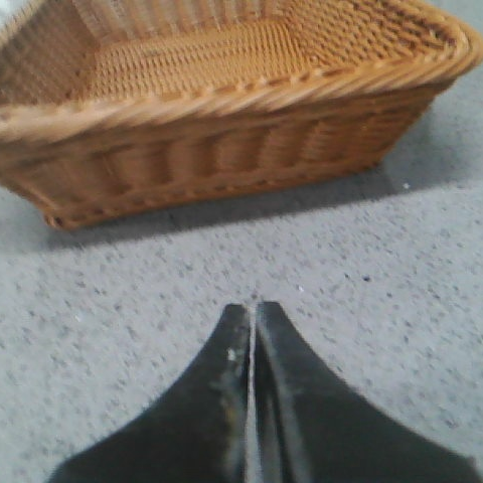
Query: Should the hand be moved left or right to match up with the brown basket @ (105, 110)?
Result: left
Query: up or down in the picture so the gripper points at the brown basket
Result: up
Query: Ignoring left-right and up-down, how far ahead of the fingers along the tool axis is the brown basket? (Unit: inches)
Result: 3.5 inches
